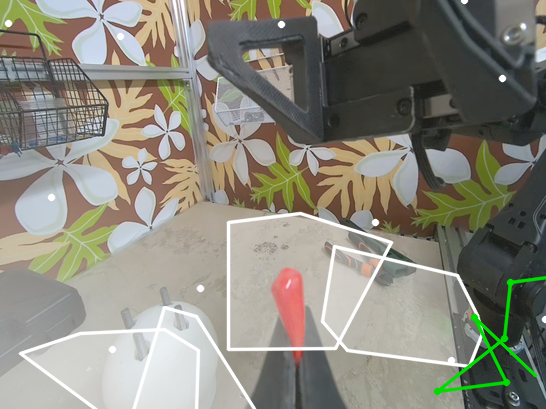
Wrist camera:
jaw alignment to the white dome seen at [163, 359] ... left by 132 millimeters / down by 178 millimeters
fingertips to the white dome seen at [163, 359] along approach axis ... 88 millimeters
